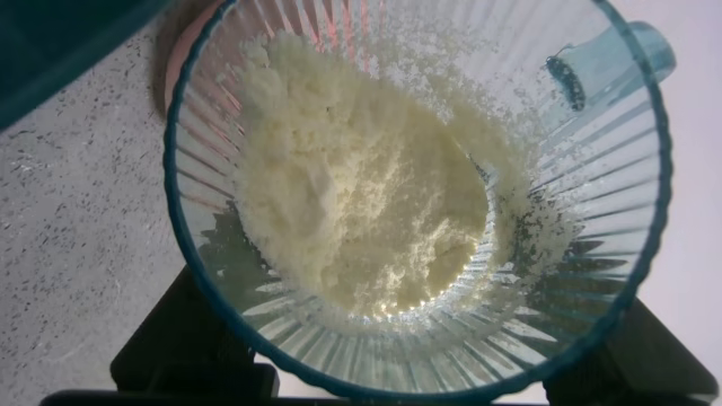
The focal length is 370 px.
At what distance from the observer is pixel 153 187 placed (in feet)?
0.924

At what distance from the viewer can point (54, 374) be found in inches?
10.75

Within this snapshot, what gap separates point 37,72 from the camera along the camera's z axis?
67 mm

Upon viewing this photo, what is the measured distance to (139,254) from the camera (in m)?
0.307

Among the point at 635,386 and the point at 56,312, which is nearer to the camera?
the point at 635,386

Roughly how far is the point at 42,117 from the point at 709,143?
1.986 ft

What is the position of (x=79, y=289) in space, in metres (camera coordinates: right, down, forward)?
(-0.194, 0.057, 0.252)

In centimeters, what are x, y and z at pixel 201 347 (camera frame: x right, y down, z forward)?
(-3.2, 2.8, 7.3)

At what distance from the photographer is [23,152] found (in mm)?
165

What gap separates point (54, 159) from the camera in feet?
0.602

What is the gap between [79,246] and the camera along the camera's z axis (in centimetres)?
23.1

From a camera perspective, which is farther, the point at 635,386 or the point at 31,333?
the point at 31,333

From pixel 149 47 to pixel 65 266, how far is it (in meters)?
0.146

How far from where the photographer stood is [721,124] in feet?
1.360

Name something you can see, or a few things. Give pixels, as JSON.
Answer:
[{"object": "cup", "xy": [587, 226]}]

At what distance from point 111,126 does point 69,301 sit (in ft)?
0.425

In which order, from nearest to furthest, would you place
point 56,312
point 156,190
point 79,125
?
point 79,125, point 56,312, point 156,190

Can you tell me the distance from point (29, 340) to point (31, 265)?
6.3cm
